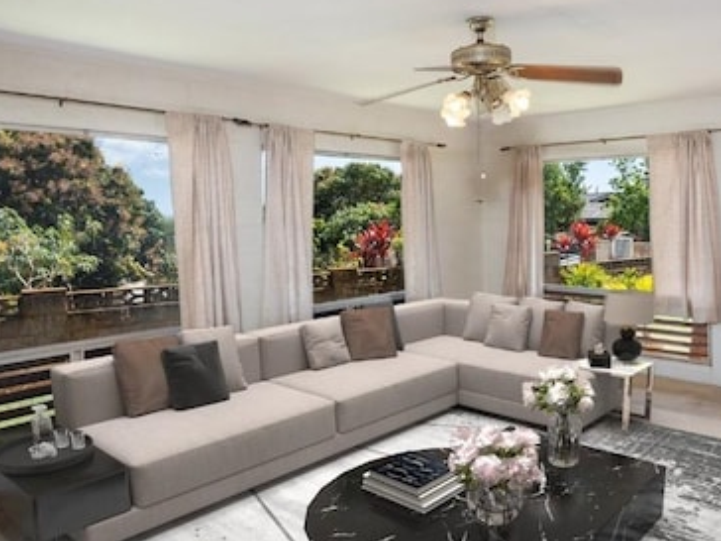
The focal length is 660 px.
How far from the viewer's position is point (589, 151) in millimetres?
6594

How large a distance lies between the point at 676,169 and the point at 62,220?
502cm

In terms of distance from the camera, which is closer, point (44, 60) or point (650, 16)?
point (650, 16)

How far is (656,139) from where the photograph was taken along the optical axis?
5.97m

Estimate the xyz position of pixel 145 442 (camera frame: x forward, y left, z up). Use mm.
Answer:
(3460, 1126, -914)

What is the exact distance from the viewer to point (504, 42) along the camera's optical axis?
4008 millimetres

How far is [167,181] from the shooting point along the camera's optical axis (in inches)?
194

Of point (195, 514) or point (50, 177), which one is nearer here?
point (195, 514)

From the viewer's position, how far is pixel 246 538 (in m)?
3.24

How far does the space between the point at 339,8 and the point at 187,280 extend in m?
2.26

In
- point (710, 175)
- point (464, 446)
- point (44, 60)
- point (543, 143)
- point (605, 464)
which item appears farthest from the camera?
point (543, 143)

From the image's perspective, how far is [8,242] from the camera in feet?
14.0

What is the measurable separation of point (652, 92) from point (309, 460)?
13.7 feet

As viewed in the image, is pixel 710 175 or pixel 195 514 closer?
pixel 195 514

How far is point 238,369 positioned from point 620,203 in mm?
4268

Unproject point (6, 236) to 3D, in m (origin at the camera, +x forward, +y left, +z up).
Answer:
(4.27, 2.19, 0.19)

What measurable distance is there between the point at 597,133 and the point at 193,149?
393cm

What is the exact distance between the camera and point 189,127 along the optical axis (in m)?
4.85

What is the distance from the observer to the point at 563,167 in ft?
22.9

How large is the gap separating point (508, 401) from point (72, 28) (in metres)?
3.68

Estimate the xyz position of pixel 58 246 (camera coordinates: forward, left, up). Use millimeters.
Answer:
(4460, 1967, 140)

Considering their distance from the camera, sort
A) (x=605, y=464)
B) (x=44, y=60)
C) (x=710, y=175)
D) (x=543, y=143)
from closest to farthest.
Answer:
1. (x=605, y=464)
2. (x=44, y=60)
3. (x=710, y=175)
4. (x=543, y=143)

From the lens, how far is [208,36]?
394 centimetres
